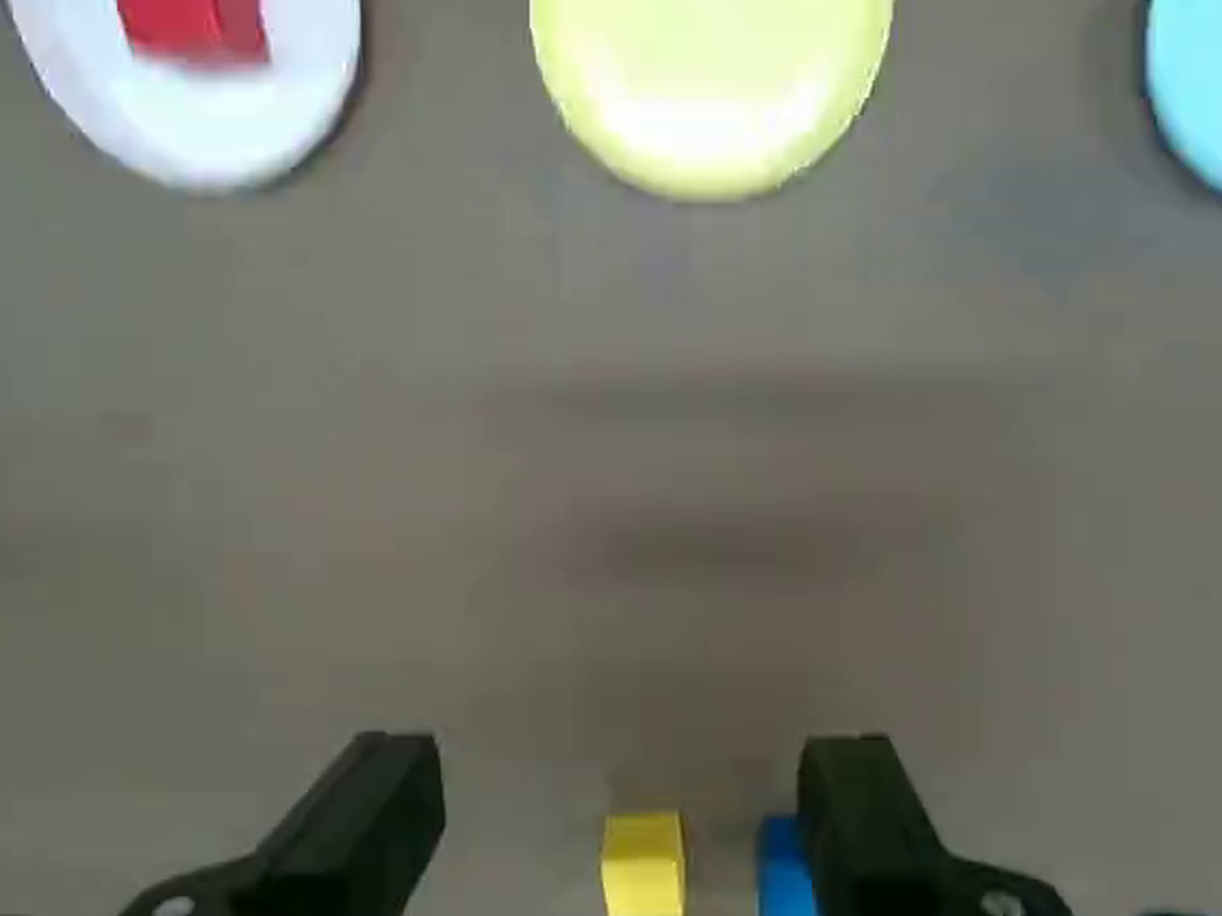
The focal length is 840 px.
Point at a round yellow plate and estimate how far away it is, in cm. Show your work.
Pixel: (708, 77)
Endpoints: (545, 79), (873, 79)
Apparent size = 873 - 545 = 328 px
Physical size ≈ 17.1 cm
Depth = focal length · physical size / apparent size = 840 · 17.1 / 328 = 43.8 cm
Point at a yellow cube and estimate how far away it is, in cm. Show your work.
Pixel: (641, 854)
Endpoints: (601, 871), (684, 867)
Apparent size = √((684 - 601)² + (871 - 867)²) = 83 px
Physical size ≈ 5.3 cm
Depth = focal length · physical size / apparent size = 840 · 5.3 / 83 = 53.6 cm
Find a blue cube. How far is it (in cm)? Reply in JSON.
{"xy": [786, 886], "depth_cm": 52.8}
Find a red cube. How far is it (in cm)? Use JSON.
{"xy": [192, 11], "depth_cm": 40.8}
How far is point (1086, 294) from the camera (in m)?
0.469
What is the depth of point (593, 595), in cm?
53.1
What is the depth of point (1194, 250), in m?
0.461
